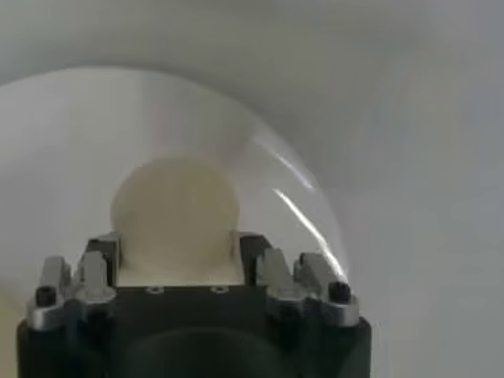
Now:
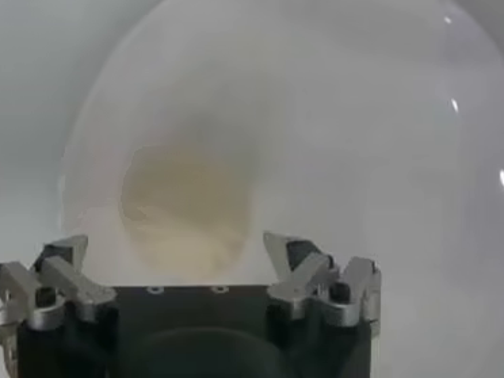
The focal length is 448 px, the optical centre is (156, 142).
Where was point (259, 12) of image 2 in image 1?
[36, 133]
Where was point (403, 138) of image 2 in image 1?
hidden
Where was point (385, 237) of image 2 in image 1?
hidden
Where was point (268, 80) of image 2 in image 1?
[58, 200]
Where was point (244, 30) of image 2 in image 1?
[22, 152]
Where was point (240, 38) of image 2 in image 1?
[19, 161]
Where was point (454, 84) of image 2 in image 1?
[260, 189]
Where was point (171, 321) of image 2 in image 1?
on the gripper
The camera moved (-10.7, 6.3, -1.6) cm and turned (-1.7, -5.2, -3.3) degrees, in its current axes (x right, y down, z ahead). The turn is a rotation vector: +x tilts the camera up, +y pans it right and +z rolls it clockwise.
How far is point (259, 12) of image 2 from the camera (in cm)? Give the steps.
In image 1: (36, 133)
Lens distortion: small
With the camera's turn undone = (36, 133) rotated by (1.7, 5.2, 3.3) degrees = (80, 114)
Shift in x = 80 - 259 = -179 px
Pixels from centre = 80 - 156 = -76 px
Depth = (focal length * move right - pixels from centre * move ahead) / shift = (448 * (-10.7) - (-76) * (-1.6)) / (-179) = (-4793.6 - 121.6) / (-179) = -4915.2 / (-179) = 27.5 cm
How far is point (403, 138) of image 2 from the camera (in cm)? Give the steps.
In image 1: hidden, so can't triangulate
Estimated depth: about 29.8 cm
